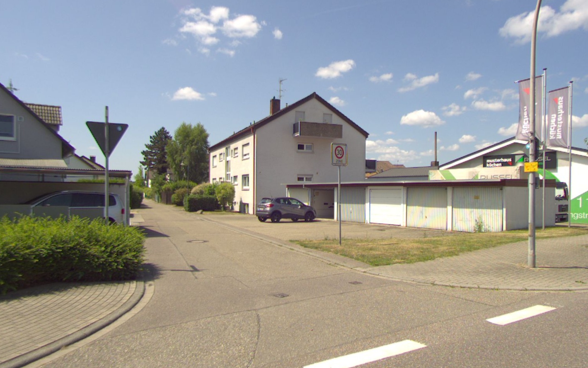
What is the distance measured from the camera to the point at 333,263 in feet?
32.5

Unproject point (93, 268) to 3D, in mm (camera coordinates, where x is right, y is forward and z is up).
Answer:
(-3550, 7195, -1439)

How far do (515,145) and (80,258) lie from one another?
33.0 m

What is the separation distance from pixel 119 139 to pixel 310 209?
18.6 meters

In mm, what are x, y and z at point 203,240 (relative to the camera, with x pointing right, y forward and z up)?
(-3179, 14418, -1929)

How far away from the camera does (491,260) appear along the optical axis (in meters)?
9.86

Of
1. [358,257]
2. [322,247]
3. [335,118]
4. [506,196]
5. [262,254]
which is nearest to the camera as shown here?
[358,257]

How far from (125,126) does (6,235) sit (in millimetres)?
3191

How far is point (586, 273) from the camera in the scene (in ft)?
27.6

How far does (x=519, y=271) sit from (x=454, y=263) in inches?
54.4

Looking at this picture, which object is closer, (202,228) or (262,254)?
(262,254)

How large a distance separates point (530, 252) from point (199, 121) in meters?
59.1

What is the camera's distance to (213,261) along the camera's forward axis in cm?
1001

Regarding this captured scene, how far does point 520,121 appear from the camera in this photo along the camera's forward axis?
781 inches

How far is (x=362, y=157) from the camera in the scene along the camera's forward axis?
39329 millimetres

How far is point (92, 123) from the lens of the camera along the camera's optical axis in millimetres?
8692

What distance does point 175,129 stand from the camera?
65799mm

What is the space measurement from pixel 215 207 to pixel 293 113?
12477 mm

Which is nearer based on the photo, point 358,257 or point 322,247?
point 358,257

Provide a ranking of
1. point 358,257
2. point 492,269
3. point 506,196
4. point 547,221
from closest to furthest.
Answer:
1. point 492,269
2. point 358,257
3. point 506,196
4. point 547,221

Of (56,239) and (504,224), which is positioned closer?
(56,239)

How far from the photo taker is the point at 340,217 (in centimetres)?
2697

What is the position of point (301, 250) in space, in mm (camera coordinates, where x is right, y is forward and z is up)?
(207, 12081, -1898)
